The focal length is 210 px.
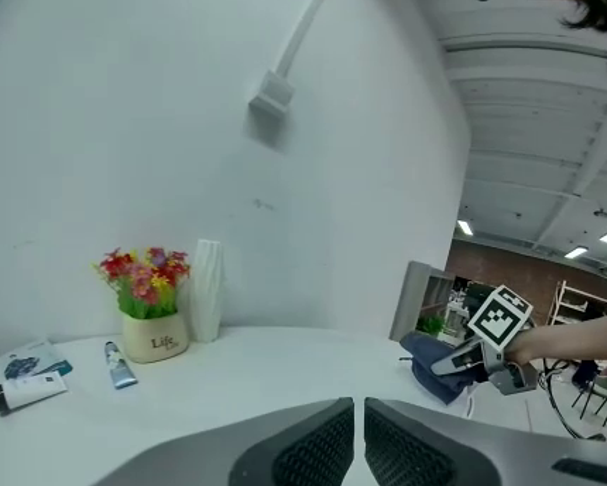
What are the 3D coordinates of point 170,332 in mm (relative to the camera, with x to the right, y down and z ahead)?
(-252, 148, 356)

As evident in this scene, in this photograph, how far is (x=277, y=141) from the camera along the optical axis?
56.8 cm

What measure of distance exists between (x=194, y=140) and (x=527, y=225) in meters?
4.90

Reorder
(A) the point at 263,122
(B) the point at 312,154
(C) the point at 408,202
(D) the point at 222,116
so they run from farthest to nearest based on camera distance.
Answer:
(C) the point at 408,202
(B) the point at 312,154
(A) the point at 263,122
(D) the point at 222,116

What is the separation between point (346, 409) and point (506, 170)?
3.17 metres

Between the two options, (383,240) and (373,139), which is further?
(383,240)

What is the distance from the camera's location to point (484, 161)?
78.72 inches

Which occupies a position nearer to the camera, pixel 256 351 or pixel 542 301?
pixel 256 351

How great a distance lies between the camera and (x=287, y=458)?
5.0 cm

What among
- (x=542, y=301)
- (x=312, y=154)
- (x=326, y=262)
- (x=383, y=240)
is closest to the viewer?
(x=312, y=154)

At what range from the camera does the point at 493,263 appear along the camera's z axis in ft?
11.50

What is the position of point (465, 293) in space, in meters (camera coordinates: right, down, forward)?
(2.579, 0.716, 2.727)

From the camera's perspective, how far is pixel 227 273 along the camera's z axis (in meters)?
0.53

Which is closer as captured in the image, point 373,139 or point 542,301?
point 373,139

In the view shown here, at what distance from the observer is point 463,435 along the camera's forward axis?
0.137 ft

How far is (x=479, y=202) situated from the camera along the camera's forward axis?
2.93m

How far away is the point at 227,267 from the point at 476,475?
55.7 cm

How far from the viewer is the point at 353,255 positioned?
82.4 centimetres

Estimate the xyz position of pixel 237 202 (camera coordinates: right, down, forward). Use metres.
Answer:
(-0.157, -0.098, 0.530)

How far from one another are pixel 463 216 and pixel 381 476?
4942mm

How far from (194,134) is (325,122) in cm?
37.8

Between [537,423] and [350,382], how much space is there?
2.41 metres

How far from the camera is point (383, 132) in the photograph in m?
0.82
